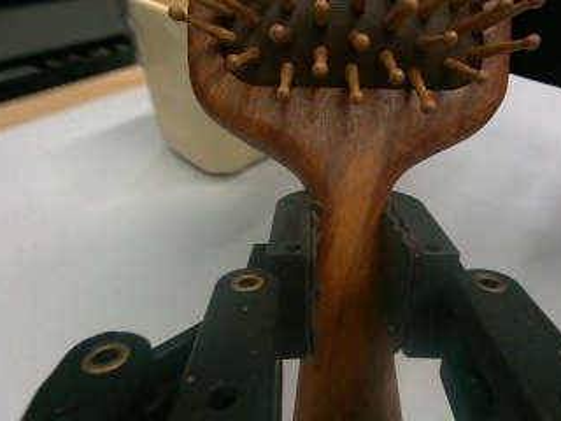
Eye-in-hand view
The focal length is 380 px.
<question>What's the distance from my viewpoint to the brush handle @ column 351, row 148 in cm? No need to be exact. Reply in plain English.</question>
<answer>8cm, roughly.</answer>
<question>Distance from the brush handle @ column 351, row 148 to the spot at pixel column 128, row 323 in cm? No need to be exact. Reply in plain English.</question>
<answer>The distance is about 16cm.</answer>
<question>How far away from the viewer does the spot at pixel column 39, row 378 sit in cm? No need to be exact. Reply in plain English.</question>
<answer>That's 18cm.</answer>
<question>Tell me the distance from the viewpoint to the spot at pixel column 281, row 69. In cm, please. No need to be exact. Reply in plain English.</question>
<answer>Estimated at 8cm.</answer>
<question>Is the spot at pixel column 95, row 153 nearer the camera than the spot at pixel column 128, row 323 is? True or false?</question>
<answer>False</answer>
